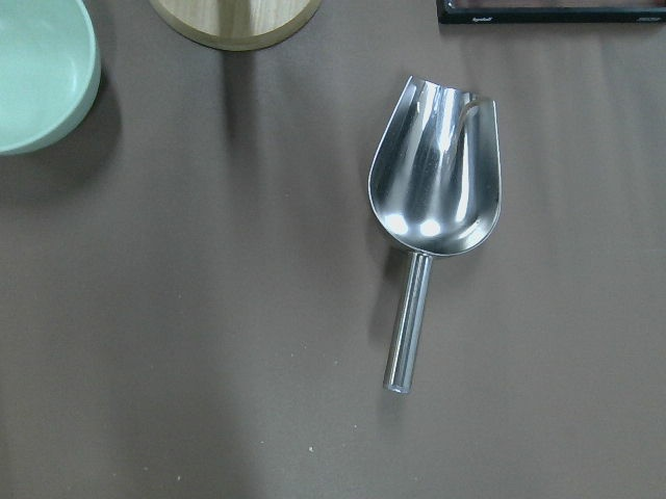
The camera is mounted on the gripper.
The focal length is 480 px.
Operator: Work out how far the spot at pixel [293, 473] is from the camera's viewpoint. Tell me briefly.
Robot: Looks like 14.0 inches.
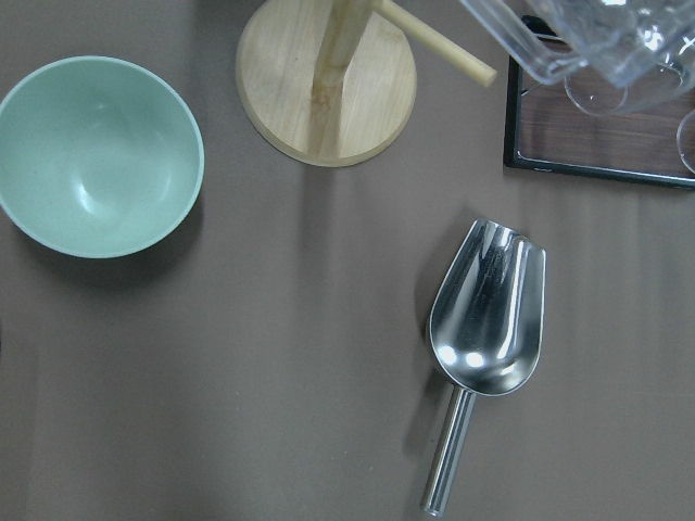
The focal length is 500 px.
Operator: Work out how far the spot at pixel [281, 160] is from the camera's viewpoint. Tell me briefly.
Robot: Looks like 16.1 inches.
